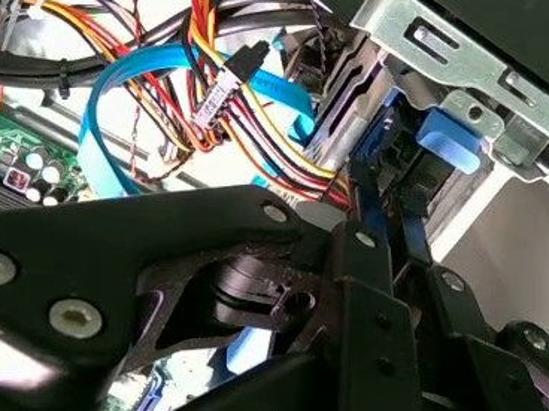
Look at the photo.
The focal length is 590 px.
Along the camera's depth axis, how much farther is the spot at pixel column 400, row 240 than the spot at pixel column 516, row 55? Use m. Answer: 0.021 metres.
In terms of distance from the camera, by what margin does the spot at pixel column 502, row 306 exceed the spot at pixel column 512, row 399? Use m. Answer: 0.139 metres.
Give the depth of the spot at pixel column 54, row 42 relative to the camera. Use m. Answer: 0.298 metres.
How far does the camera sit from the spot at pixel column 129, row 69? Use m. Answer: 0.159 metres.
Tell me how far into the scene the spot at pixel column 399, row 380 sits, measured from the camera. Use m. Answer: 0.078 metres.
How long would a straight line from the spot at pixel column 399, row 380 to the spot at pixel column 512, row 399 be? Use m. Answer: 0.020 metres.
